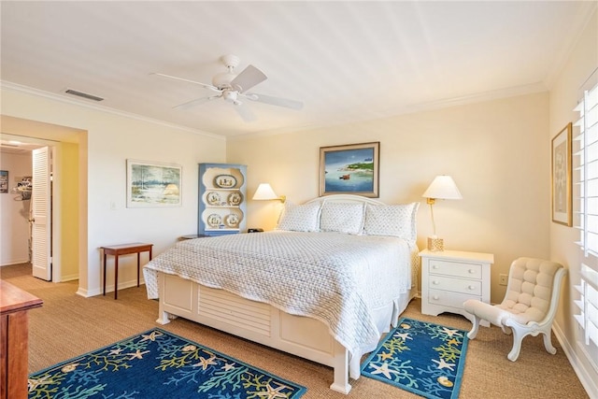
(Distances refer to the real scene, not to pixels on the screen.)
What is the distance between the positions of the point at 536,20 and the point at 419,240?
8.37 feet

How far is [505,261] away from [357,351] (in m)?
2.40

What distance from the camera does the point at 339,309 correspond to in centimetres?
192

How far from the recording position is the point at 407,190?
396 centimetres

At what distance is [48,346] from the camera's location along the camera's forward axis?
2.54 meters

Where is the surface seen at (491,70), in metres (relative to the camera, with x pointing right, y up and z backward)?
(1.86, 1.24, -2.86)

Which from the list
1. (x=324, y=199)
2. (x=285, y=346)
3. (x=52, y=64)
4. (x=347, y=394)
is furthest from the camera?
(x=324, y=199)

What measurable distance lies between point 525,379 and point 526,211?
6.12 feet

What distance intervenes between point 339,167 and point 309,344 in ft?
9.35

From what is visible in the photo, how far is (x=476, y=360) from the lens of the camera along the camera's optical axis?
2.32 meters

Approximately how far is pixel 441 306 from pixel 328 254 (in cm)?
177

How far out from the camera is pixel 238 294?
96.3 inches

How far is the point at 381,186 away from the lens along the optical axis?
4.16 meters

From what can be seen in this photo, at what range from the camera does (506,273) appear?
11.0 ft

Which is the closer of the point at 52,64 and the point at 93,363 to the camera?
the point at 93,363

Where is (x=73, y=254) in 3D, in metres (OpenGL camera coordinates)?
(-3.70, -0.90, -4.86)

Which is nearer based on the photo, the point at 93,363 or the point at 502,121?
the point at 93,363

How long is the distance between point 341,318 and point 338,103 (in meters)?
2.76

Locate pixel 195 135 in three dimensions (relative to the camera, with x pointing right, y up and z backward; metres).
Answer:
(-1.84, 1.13, -5.30)

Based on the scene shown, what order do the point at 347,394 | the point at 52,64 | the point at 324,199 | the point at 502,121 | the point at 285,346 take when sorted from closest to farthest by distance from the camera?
the point at 347,394 → the point at 285,346 → the point at 52,64 → the point at 502,121 → the point at 324,199

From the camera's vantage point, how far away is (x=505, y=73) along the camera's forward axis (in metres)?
2.91

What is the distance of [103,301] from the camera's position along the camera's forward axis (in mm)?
3713

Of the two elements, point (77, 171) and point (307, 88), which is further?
point (77, 171)
